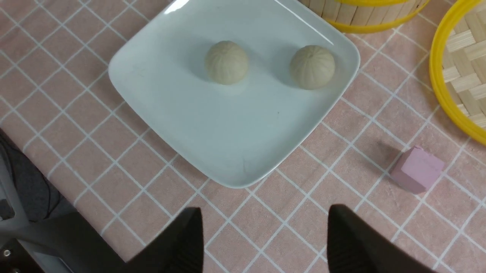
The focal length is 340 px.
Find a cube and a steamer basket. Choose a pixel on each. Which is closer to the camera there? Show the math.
Cube: at (417, 170), depth ≈ 35.6 cm
Steamer basket: at (357, 16), depth ≈ 41.4 cm
Comparison: 35.6 < 41.4
Closer: cube
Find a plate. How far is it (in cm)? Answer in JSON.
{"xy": [235, 127], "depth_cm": 41.1}
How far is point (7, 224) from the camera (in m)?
0.57
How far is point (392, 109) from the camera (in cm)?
41.1
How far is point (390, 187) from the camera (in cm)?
38.6
